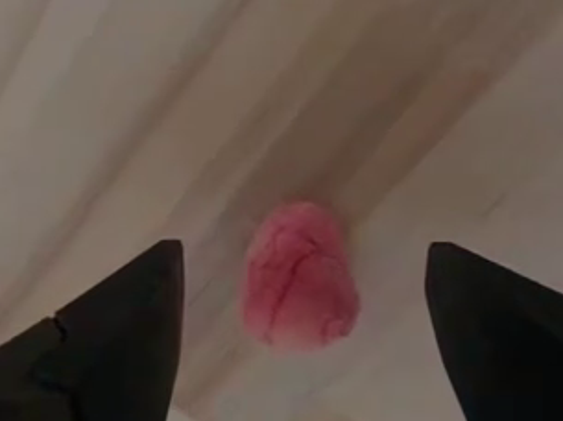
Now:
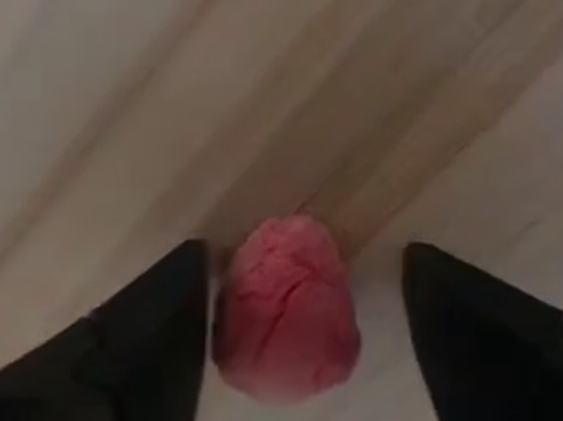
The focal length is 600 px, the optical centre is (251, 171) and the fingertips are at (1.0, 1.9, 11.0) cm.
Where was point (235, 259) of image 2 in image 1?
[255, 236]
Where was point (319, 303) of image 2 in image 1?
[323, 272]
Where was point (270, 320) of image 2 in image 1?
[282, 286]
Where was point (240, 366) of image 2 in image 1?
[261, 324]
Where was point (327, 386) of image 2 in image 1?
[333, 339]
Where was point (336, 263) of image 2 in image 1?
[336, 239]
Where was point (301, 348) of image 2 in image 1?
[309, 308]
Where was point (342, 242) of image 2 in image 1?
[343, 219]
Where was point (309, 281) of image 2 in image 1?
[314, 254]
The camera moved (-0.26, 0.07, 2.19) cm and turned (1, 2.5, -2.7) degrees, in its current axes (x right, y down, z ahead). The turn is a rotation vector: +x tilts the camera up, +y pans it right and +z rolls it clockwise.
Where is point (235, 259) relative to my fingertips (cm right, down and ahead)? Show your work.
In image 1: (255, 236)
Lens distortion: small, but there's too little parallax to triangulate reliably
Depth ~ 10.4 cm
Right of the camera = (x - centre x) * depth / focal length = (235 - 251) * 10.4 / 600 = -0.3 cm
Down from the camera = (y - centre y) * depth / focal length = (259 - 171) * 10.4 / 600 = 1.5 cm
From the fingertips = (right, down, depth) - fingertips = (-0.3, 1.5, 10.4) - (1.0, 1.9, 11.0) = (-1.3, -0.4, -0.6) cm
Between the fingers? yes
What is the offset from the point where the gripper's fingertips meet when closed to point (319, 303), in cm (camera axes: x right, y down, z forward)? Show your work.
In image 1: (323, 272)
Lens distortion: small
Without the rotation = (323, 272) rotated by (-1, -2.5, 2.7) degrees = (292, 285)
Shift in x = 292 - 319 = -27 px
Pixels from centre = 292 - 251 = 41 px
Depth = (focal length * move right - pixels from centre * move ahead) / shift = (600 * (-0.26) - 41 * 2.19) / (-27) = (-156 - 89.79) / (-27) = -245.79 / (-27) = 9.1 cm
Right of the camera = (x - centre x) * depth / focal length = (319 - 251) * 9.1 / 600 = 1.0 cm
Down from the camera = (y - centre y) * depth / focal length = (303 - 171) * 9.1 / 600 = 2.0 cm
From the fingertips = (right, down, depth) - fingertips = (1.0, 2.0, 9.1) - (1.0, 1.9, 11.0) = (0.0, 0.1, -1.9) cm
Between the fingers? yes
